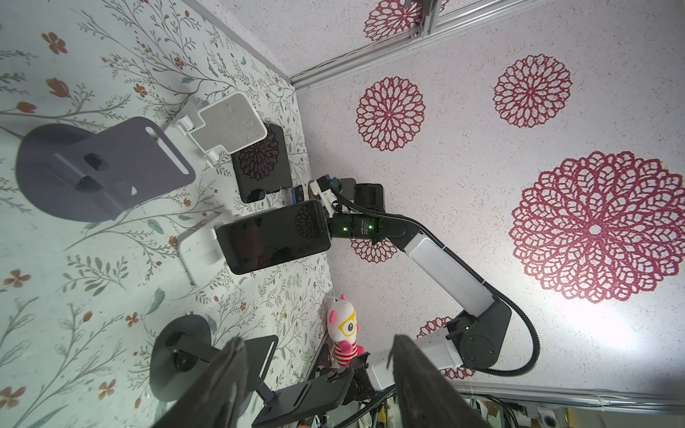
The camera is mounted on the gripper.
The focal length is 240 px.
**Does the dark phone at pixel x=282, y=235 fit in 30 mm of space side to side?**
Nope.

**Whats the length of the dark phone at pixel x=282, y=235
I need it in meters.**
0.145 m.

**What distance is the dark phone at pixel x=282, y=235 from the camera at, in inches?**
12.7 in.

